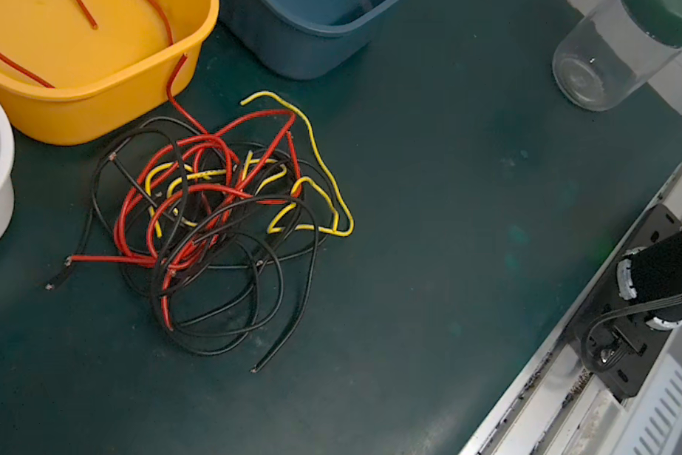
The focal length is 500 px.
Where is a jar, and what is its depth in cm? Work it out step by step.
Pixel: (655, 12)
Edge pixels: (599, 2), (662, 65)
Size in pixels = √((662 − 599)² + (65 − 2)²) = 89 px
Actual size ≈ 7.8 cm
Depth = focal length × actual size ÷ size in pixels = 500 × 7.8 ÷ 89 = 43.8 cm
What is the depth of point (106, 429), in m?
0.284
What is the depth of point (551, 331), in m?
0.400
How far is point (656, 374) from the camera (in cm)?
41.2
